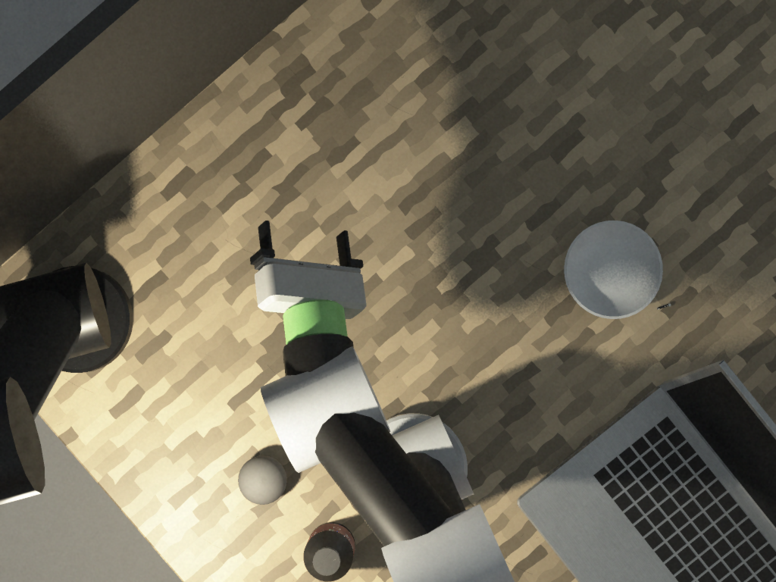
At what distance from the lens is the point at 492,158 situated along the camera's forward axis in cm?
213.9

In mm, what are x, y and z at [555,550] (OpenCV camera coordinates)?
(196, 304, 2114)

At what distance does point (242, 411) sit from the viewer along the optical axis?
2.13 metres

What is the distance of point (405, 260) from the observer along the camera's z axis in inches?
84.10

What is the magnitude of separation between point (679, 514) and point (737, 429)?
0.16 m

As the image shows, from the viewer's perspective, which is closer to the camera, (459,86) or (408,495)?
(408,495)

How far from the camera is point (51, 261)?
213.8cm

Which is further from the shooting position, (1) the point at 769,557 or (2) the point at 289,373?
(1) the point at 769,557

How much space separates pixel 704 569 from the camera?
2.11 meters

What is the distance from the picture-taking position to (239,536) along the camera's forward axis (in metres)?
2.13

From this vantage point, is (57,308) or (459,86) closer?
(57,308)

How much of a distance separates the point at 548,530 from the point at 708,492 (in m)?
0.19

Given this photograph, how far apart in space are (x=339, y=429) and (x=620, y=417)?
0.44 meters

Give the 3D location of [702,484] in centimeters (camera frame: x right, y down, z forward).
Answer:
(36.8, 22.7, 211.5)

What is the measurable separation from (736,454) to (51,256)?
83.2cm

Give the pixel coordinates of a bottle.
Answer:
(329, 552)

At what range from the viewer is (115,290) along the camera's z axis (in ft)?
6.90

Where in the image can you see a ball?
[262,480]

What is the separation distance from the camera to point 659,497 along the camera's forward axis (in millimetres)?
2113
